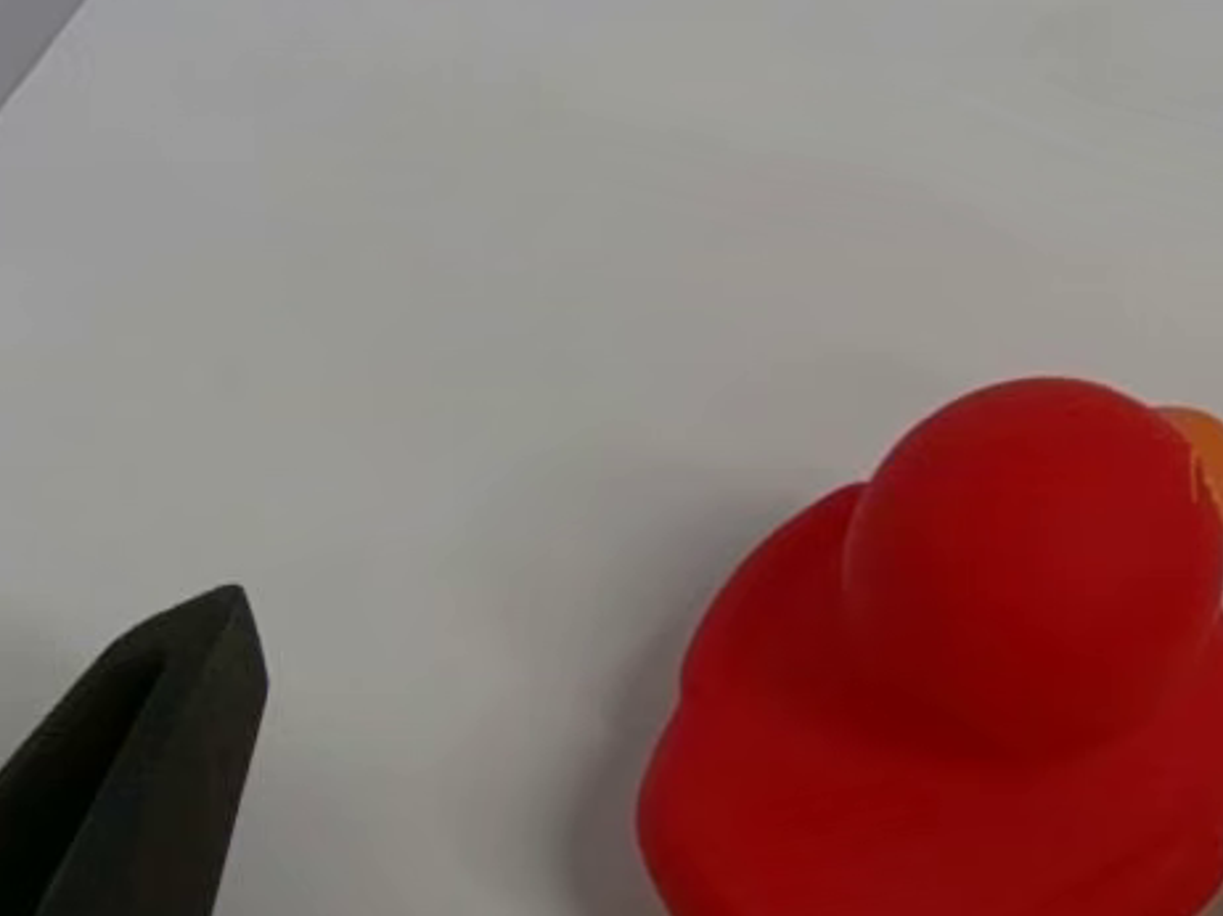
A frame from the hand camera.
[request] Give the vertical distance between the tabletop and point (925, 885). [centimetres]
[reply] It's 2.0 centimeters up.
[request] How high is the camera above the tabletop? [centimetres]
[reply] The camera is at 14.2 centimeters.
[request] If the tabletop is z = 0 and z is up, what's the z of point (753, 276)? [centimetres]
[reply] Its height is 0.0 centimeters.
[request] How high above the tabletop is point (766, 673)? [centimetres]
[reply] Its height is 2.1 centimeters.
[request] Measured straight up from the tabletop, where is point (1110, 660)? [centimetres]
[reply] It's 3.4 centimeters up.
